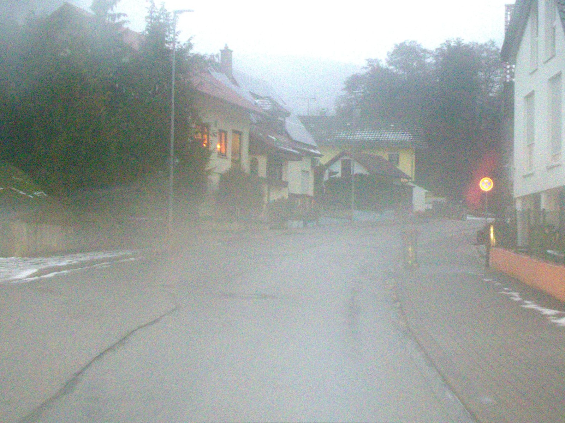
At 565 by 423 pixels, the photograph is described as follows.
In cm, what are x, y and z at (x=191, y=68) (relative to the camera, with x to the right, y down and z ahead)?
(-343, -537, 4587)

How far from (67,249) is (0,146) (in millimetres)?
3852

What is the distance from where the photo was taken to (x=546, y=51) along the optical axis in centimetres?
3401

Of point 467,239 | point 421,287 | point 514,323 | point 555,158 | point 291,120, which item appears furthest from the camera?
point 291,120

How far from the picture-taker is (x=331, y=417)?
8517 mm

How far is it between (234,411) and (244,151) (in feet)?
178

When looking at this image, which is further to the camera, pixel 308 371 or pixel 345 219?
pixel 345 219

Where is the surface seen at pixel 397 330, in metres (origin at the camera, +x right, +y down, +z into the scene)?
(1.34, 1.38, 14.12)

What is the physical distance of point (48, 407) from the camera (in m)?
8.69

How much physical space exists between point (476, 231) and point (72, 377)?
4771 cm

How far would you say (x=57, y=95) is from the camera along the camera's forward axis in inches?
1252

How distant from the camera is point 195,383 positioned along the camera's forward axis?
9.97 meters

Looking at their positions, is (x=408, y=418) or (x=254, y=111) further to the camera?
(x=254, y=111)

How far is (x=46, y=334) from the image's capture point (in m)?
12.9

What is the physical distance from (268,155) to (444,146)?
10.5m

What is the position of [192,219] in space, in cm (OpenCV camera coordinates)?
(-332, 28, 4463)

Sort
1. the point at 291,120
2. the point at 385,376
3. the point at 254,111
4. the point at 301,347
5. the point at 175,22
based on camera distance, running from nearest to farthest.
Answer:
the point at 385,376
the point at 301,347
the point at 175,22
the point at 254,111
the point at 291,120

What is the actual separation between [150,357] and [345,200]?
63.6m

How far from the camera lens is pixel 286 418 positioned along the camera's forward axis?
27.3 ft

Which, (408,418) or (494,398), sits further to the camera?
(494,398)

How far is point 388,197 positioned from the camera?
79422mm

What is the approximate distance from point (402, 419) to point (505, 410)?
0.76 m

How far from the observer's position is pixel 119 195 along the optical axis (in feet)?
115
